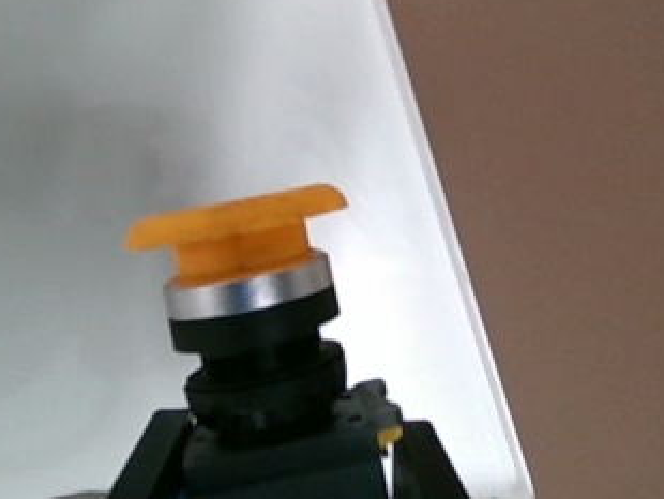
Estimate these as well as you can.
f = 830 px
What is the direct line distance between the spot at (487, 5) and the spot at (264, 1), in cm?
about 26cm
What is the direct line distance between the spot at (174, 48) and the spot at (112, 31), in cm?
about 2cm
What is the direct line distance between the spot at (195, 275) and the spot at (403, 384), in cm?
about 15cm
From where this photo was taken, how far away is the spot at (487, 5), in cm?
about 50cm
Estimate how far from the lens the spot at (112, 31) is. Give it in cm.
about 28cm
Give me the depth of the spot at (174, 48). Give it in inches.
about 11in
